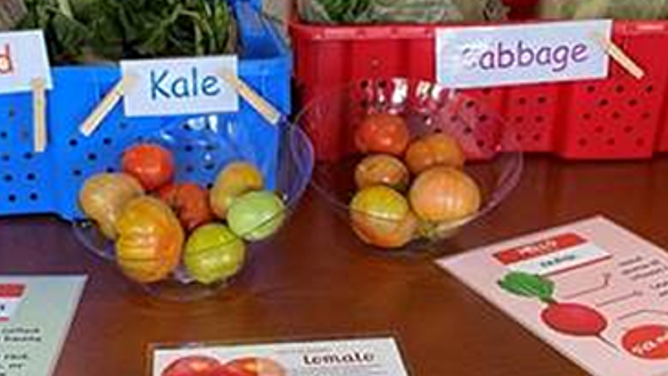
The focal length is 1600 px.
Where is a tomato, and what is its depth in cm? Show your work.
Location: (149, 241)
Opposite edges: (147, 197), (149, 281)
Size in the image = √((149 - 147)² + (281 - 197)²) = 84 px
True size ≈ 8.6 cm
Depth = focal length × true size / size in the image = 1600 × 8.6 / 84 = 163.8 cm
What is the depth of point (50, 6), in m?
1.856
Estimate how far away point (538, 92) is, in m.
1.896
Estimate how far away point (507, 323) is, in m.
1.631
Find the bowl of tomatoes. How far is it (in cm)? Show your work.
Location: (195, 204)
Opposite edges: (89, 248), (312, 153)
Size in the image = √((312 - 89)² + (248 - 153)²) = 242 px
True size ≈ 25.7 cm
Depth = focal length × true size / size in the image = 1600 × 25.7 / 242 = 169.9 cm
